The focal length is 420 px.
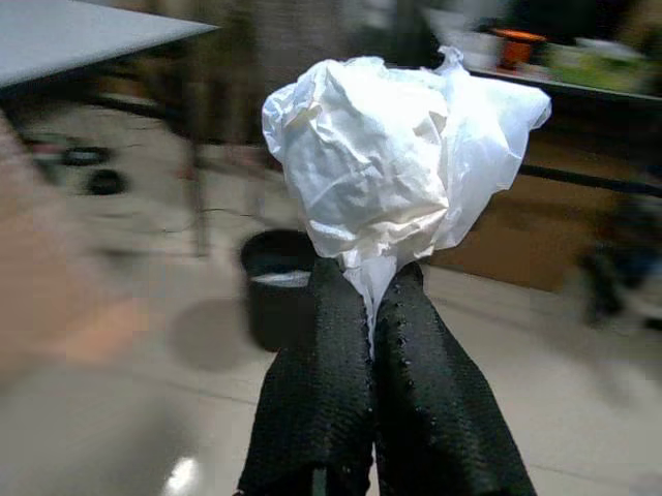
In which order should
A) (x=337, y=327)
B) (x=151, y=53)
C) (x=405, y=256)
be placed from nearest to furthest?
(x=337, y=327) < (x=405, y=256) < (x=151, y=53)

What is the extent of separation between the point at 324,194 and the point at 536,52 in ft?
3.484

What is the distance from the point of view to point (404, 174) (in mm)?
83

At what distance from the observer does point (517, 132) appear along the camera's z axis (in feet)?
0.323

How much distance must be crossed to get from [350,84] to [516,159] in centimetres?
4.3

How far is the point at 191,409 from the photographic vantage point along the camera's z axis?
910 mm

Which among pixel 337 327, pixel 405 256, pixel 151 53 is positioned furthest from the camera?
pixel 151 53

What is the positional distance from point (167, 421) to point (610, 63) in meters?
1.226

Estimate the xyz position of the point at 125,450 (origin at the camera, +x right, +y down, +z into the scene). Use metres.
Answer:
(-0.418, 0.417, 0.845)

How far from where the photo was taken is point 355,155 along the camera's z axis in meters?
0.084

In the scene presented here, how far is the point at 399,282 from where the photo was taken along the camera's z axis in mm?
84

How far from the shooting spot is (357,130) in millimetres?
84

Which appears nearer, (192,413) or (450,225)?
(450,225)

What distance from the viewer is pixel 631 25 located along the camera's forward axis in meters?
1.003

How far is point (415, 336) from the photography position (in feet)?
0.219

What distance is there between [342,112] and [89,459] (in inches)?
39.33

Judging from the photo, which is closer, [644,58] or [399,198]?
[399,198]

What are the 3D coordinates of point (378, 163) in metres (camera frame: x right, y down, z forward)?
(0.009, -0.016, 0.083)

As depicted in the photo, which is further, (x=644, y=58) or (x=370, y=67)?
(x=644, y=58)

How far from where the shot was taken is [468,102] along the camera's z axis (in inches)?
3.64

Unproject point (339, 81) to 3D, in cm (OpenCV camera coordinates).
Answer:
(0.1, -3.3, 8.4)

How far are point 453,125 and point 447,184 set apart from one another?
0.013 metres
